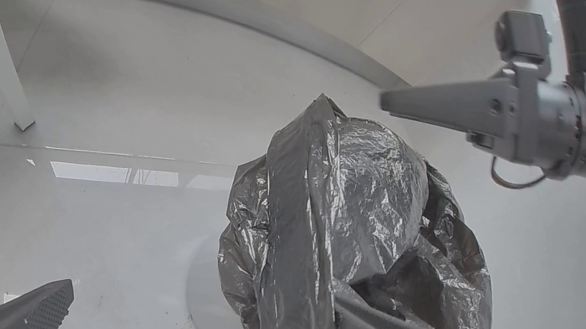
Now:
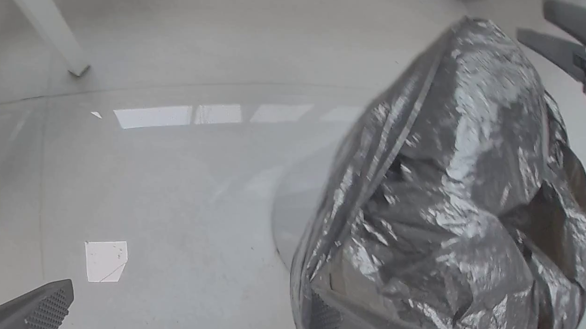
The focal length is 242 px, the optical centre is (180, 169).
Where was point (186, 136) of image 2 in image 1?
[113, 202]
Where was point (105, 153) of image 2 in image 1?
[35, 208]
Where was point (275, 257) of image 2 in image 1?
[189, 322]
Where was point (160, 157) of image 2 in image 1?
[87, 219]
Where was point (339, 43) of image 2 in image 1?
[264, 129]
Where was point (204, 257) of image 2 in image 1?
[119, 318]
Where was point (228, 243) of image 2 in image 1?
[144, 307]
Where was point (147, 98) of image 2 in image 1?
[82, 161]
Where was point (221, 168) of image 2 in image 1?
[143, 235]
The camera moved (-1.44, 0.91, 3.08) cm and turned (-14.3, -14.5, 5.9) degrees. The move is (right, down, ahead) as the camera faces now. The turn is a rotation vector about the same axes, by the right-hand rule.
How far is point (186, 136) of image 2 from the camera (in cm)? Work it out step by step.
Match in image 1: (113, 202)
Lens distortion: small
Corrected for the turn = (113, 202) rotated by (14.3, 14.5, -5.9) degrees = (177, 144)
Parallax in x = 177 - 186 = -9 px, too small to triangulate
Depth ~ 31.2 cm
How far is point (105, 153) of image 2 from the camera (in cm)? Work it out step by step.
Match in image 1: (35, 208)
Lens distortion: too large to triangulate
Depth ~ 30.5 cm
